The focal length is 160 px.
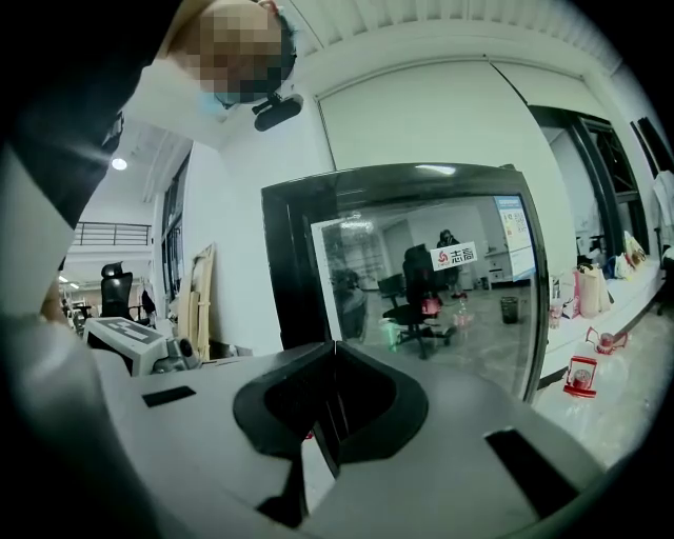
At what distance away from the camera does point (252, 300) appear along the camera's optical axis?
1153mm

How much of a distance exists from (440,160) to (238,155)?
5.791 ft

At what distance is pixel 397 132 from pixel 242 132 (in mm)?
1573

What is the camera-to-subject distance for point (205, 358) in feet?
3.498

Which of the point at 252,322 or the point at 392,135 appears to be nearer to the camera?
the point at 392,135

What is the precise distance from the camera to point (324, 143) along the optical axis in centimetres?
102.3

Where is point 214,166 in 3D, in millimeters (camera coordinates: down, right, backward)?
(-1223, -1495, -1459)

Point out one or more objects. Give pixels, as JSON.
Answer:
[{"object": "reflecting glass", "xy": [443, 275]}]

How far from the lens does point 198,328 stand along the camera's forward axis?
1216mm

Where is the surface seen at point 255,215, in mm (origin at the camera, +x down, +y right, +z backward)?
(-405, -638, -1133)

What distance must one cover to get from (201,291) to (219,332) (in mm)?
476

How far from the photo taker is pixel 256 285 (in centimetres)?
112.9

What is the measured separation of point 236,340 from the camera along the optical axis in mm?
1264

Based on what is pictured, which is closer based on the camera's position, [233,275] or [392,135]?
[392,135]

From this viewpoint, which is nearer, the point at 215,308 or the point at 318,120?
the point at 318,120

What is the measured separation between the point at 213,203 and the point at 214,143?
770mm

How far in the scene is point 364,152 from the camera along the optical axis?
948mm

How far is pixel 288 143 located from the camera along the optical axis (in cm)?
101.5
